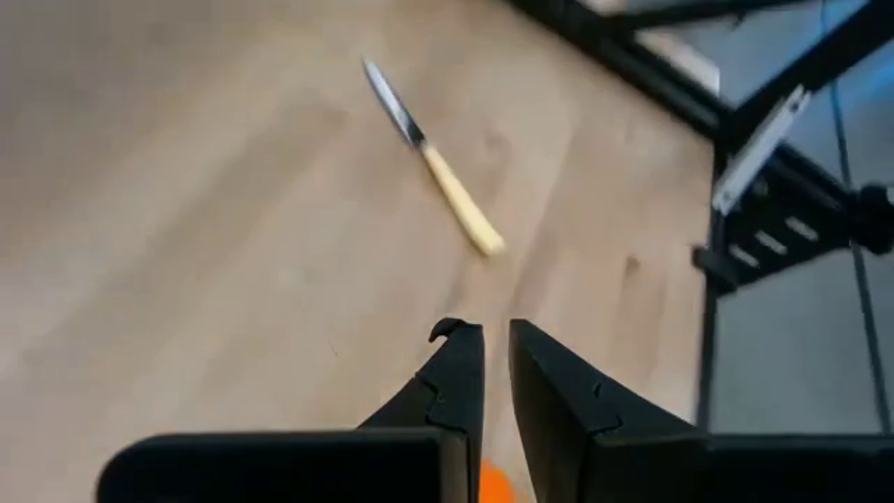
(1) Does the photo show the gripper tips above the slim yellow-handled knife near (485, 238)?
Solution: no
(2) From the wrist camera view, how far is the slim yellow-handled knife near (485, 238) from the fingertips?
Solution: 25.4cm
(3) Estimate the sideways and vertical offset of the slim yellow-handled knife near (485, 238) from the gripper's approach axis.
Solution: 1.7cm to the right; 5.4cm down
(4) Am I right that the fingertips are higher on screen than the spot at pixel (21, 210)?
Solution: no
